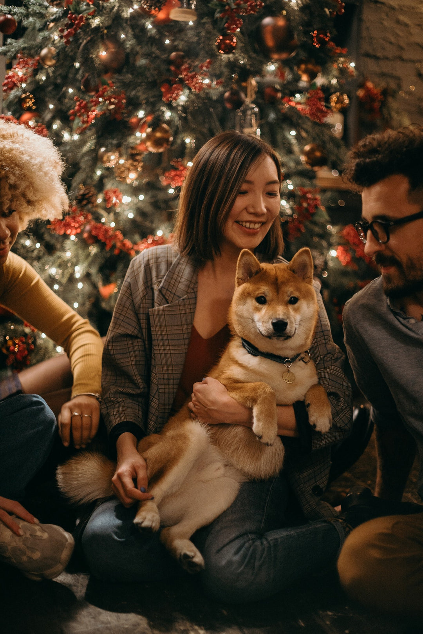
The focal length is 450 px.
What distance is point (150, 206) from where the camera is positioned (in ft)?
9.02

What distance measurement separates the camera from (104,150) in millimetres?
2568

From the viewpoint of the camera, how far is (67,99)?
8.98ft

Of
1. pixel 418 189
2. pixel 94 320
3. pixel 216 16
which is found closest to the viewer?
pixel 418 189

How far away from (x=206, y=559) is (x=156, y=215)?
195cm

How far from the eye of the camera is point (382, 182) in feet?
5.28

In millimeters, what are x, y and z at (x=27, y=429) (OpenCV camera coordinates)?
(-643, 393, 1574)

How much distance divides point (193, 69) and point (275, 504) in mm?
2330

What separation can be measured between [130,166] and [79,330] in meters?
1.18

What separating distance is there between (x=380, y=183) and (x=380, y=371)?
0.68m

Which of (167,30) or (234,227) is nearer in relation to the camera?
(234,227)

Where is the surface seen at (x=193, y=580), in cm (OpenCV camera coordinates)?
(-6, 88, 151)

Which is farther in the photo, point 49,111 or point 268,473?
point 49,111

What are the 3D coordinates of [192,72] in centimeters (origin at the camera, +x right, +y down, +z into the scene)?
(-11, -138, 253)

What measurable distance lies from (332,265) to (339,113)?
183cm

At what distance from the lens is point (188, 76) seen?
250 cm

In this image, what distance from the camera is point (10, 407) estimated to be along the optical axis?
160 cm

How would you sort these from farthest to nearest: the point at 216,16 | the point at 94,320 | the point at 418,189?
the point at 94,320
the point at 216,16
the point at 418,189

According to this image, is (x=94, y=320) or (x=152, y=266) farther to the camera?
(x=94, y=320)

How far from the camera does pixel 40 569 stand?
140cm

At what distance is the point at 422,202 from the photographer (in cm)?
155

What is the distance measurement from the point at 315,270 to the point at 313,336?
1.12m

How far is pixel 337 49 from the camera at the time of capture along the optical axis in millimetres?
2658
